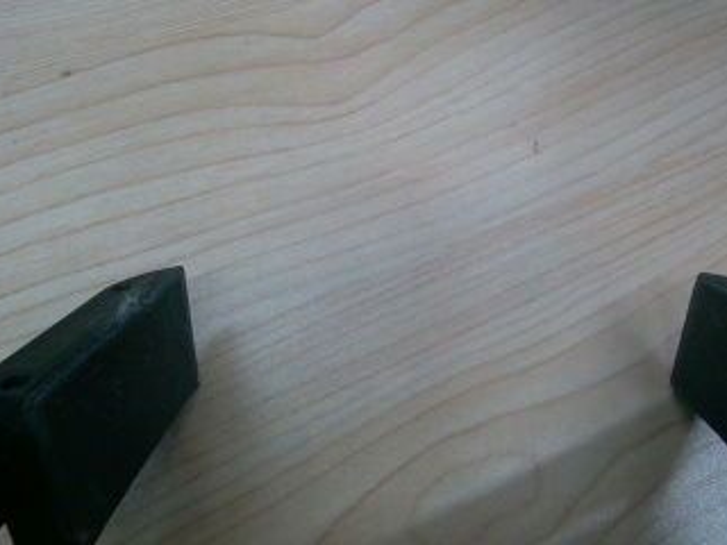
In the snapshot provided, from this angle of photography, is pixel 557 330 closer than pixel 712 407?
No

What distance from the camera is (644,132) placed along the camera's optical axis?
0.119 meters

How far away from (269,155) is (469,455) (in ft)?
0.265

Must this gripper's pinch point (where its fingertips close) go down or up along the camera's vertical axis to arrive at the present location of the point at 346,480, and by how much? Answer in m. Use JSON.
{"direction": "down", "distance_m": 0.030}

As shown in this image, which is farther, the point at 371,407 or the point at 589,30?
the point at 589,30

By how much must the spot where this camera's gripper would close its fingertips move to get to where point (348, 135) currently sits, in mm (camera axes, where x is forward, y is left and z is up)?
(9, 19, 41)

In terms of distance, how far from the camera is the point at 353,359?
0.098m

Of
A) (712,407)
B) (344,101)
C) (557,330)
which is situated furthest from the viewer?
(344,101)

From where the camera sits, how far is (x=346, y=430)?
93mm

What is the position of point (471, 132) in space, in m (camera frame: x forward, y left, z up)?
(0.121, -0.027, 0.035)

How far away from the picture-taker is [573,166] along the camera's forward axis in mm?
116

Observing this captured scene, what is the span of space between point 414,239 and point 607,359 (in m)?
0.047

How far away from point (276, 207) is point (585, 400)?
0.077 meters

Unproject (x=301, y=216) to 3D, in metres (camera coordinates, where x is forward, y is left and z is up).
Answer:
(0.113, 0.014, 0.013)

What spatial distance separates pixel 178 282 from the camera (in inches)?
3.22

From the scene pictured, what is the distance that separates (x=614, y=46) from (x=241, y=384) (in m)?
0.130

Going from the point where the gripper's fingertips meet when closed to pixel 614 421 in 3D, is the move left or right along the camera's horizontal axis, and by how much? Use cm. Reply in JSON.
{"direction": "right", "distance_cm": 3.2}

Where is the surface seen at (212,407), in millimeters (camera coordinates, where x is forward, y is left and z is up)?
(96, 29, -26)

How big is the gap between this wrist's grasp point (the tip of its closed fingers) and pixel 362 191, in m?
0.031

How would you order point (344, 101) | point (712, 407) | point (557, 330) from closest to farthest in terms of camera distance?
1. point (712, 407)
2. point (557, 330)
3. point (344, 101)

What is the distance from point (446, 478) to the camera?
0.088m

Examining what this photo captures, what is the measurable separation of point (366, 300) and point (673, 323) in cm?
6.4

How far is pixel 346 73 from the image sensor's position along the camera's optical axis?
131 mm

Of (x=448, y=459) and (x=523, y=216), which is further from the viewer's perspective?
(x=523, y=216)

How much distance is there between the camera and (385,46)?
13.4 cm

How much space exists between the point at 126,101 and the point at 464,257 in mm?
95

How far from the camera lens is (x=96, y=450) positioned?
64mm
